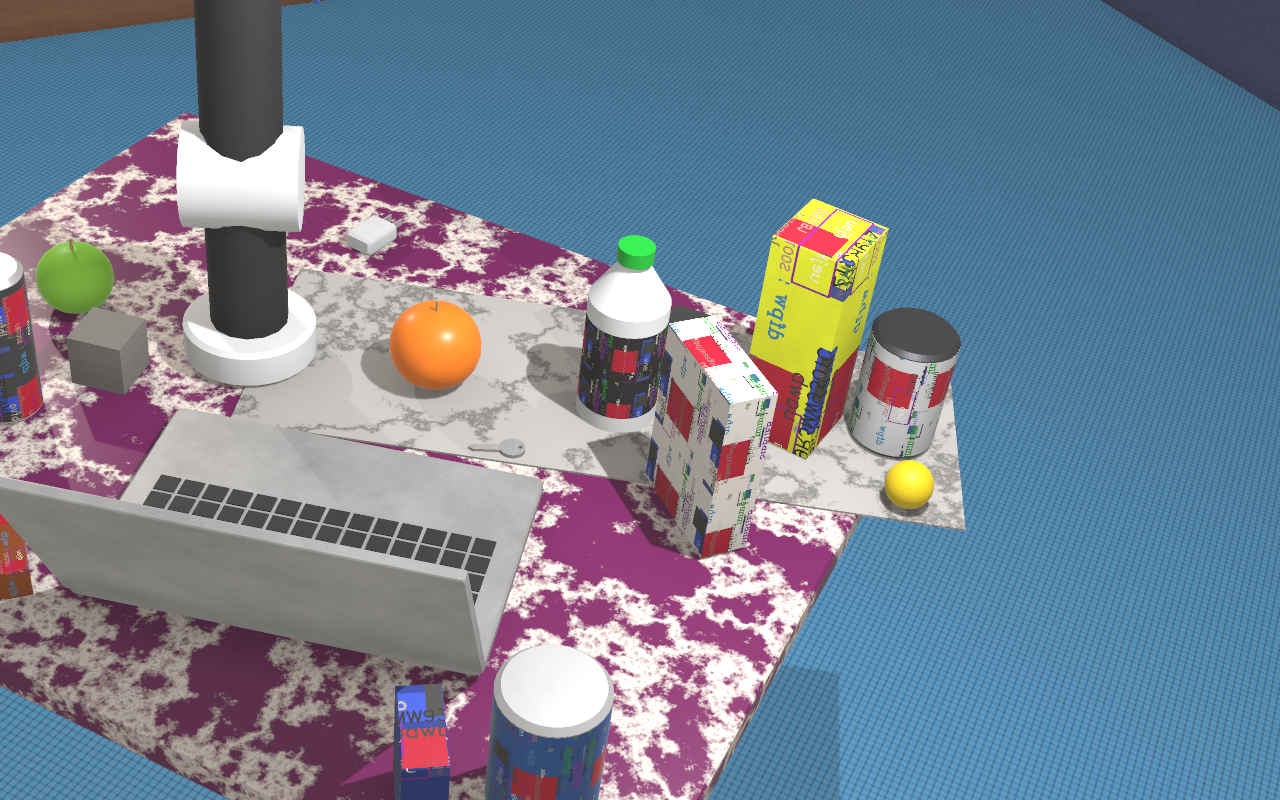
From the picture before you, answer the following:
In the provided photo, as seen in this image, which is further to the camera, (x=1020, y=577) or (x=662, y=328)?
(x=1020, y=577)

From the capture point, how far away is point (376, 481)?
1.243 metres

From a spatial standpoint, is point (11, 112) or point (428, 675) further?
point (11, 112)

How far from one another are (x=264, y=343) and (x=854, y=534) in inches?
53.90

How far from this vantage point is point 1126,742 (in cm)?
222.8

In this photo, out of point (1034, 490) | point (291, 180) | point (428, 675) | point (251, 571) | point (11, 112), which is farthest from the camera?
point (11, 112)

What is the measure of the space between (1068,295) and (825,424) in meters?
1.902

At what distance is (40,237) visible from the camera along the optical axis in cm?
146.5

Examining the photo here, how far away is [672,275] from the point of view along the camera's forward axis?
3008 mm

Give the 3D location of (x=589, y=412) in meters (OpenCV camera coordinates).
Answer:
(-0.042, 0.010, 1.336)

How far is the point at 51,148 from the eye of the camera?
10.189ft

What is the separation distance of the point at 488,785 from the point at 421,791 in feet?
0.219

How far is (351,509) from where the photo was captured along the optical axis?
1.215 m

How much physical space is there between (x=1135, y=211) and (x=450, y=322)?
2432mm

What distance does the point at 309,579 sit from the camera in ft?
3.272

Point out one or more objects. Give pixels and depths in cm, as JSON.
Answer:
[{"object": "laptop", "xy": [288, 567], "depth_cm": 98.4}, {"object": "block", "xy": [108, 350], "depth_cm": 128.1}]

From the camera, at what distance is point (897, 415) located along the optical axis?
132.1 cm

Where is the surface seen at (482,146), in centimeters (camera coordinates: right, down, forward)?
(-32.6, -52.4, 329.9)
